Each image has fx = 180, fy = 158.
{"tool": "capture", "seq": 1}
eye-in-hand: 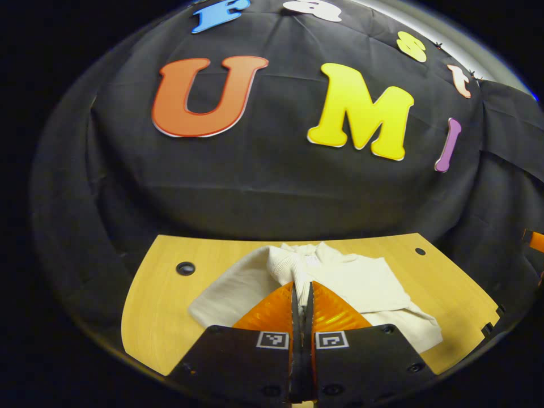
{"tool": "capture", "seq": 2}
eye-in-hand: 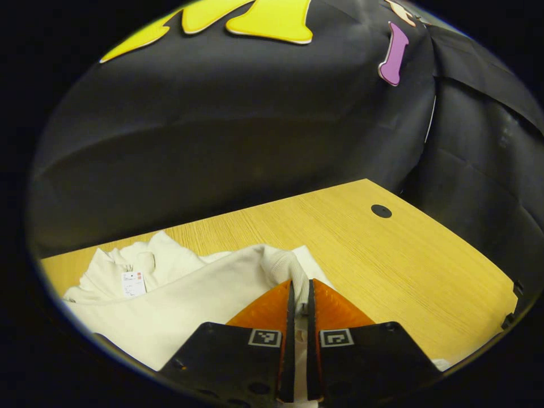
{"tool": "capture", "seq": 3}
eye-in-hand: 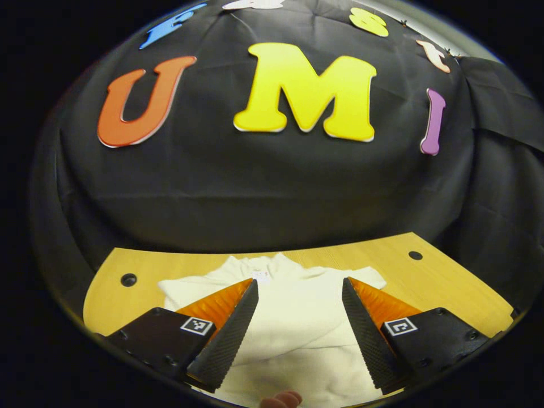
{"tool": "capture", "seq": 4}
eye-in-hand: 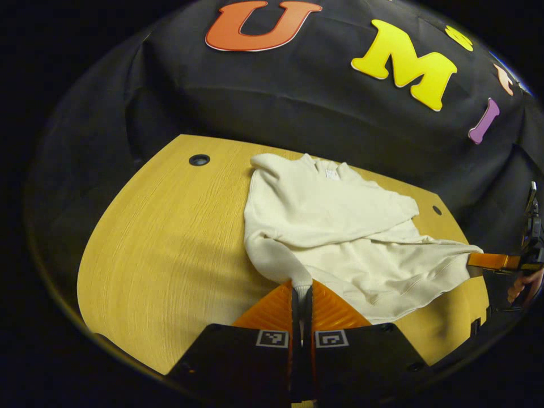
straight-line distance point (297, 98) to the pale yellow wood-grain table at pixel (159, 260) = 0.513 m
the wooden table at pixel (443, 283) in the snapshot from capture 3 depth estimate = 0.268 m
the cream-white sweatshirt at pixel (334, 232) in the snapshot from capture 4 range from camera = 0.284 m
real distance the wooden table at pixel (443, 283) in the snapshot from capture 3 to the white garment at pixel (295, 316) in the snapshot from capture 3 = 0.408 m
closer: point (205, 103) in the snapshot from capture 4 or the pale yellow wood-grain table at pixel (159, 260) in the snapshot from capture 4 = the pale yellow wood-grain table at pixel (159, 260) in the snapshot from capture 4
